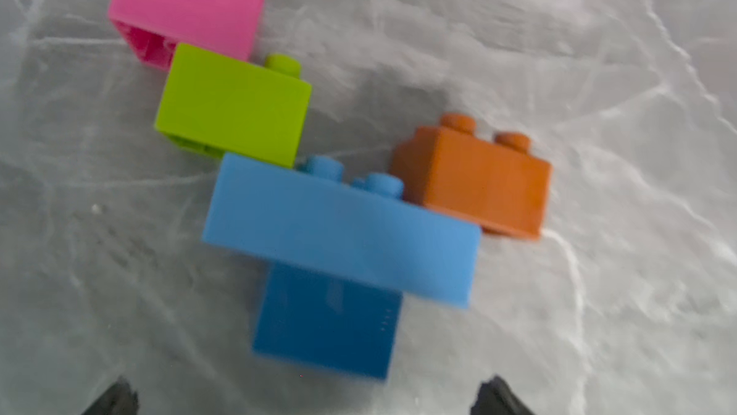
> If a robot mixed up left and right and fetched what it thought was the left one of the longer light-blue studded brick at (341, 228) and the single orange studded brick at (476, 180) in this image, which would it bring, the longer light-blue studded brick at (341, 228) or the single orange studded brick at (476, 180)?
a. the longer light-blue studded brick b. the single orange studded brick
b
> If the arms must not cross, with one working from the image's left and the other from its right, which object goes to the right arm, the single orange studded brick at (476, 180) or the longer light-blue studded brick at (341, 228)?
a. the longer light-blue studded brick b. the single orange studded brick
b
